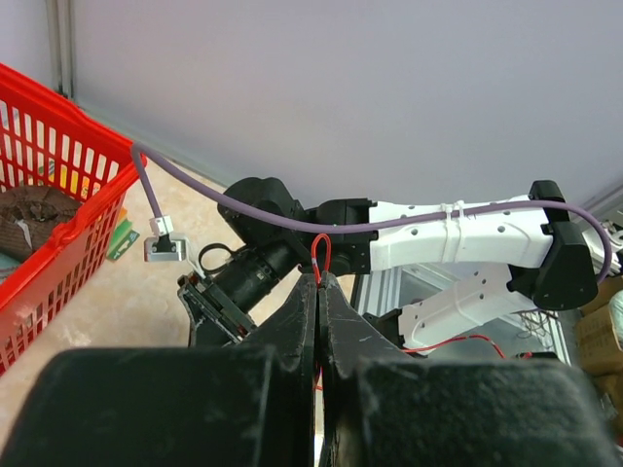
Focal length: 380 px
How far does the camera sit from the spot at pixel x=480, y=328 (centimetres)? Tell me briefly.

Somewhere near 86.8 cm.

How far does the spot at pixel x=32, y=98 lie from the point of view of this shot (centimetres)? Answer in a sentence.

I'd estimate 43.3 cm.

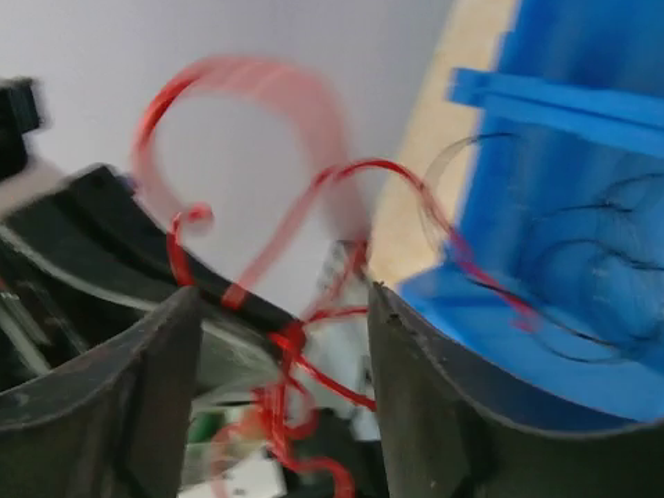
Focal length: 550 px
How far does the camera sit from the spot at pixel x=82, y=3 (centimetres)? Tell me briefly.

Somewhere near 46.6 cm.

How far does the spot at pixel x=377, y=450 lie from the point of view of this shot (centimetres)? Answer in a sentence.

I'd estimate 50.4 cm.

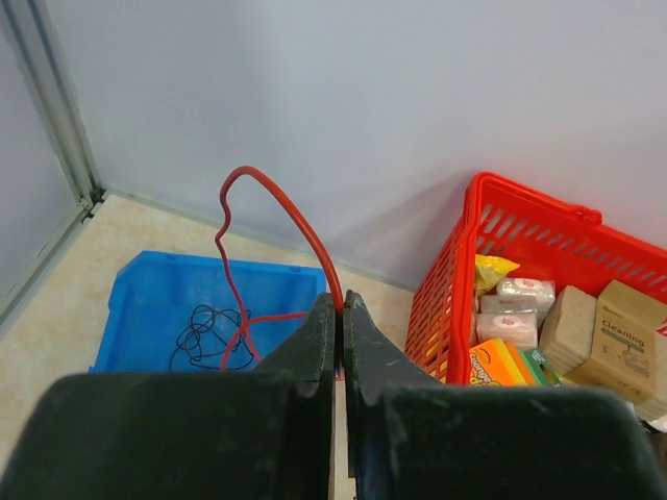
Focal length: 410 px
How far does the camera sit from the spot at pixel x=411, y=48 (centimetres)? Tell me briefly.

Somewhere near 36.7 cm.

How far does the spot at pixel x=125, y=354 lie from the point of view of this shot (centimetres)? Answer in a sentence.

I'd estimate 47.0 cm.

